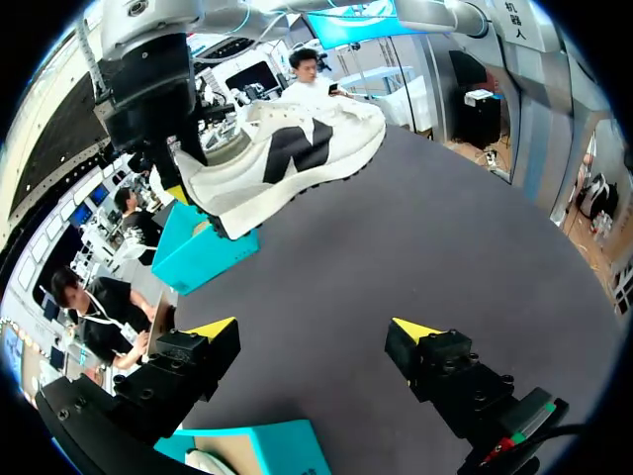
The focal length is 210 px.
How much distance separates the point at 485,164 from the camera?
133.6 centimetres

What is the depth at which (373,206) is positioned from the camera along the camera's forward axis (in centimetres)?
47.8

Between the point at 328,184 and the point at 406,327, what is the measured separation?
55.2cm

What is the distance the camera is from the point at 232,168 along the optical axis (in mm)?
187

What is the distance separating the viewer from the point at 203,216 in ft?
2.567

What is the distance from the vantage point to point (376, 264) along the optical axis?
0.380 m

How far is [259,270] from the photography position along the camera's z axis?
486 millimetres

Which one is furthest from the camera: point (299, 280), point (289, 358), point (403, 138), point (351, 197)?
point (403, 138)

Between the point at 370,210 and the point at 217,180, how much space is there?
0.366 m

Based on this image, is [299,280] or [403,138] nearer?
[299,280]

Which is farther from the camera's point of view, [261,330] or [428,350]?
[261,330]

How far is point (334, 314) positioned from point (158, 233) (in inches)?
74.48

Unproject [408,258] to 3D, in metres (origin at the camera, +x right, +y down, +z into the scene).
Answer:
(0.175, 0.030, 0.359)

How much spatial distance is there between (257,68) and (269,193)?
7.238 metres

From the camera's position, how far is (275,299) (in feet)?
1.365

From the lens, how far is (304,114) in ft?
0.664

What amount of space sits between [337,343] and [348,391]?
84 millimetres

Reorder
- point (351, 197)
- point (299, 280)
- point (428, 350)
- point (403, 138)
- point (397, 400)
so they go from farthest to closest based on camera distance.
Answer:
point (403, 138)
point (351, 197)
point (299, 280)
point (397, 400)
point (428, 350)

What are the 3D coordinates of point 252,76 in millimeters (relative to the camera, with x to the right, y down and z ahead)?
(-1933, -5190, 4824)

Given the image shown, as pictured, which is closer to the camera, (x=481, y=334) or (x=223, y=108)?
(x=223, y=108)

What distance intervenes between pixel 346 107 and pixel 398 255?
273 millimetres

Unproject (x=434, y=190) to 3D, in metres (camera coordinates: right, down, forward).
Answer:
(0.288, -0.124, 0.432)

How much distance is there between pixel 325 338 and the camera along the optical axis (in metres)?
0.326
